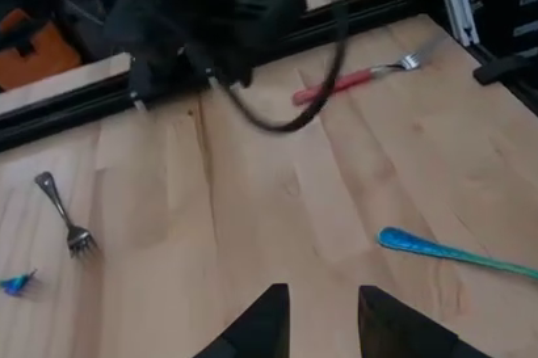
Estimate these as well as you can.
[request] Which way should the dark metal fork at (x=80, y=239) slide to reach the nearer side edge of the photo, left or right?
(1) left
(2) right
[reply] 1
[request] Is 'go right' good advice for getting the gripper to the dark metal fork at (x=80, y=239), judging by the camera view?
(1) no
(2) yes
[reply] 1
